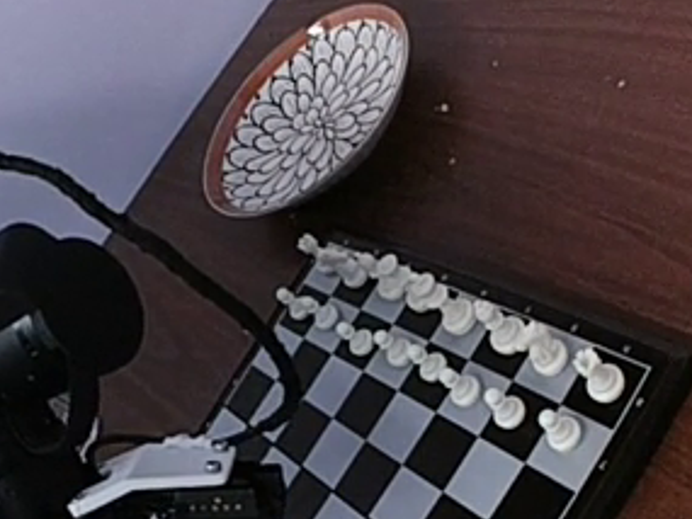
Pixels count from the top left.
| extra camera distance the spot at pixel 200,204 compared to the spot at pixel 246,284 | 118mm |
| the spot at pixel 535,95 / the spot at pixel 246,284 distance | 252mm |
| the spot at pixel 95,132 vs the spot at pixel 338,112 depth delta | 205mm |
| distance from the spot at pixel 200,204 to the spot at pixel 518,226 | 351mm |
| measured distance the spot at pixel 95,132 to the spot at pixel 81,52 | 88mm |
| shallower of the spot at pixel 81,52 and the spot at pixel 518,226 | the spot at pixel 518,226 |
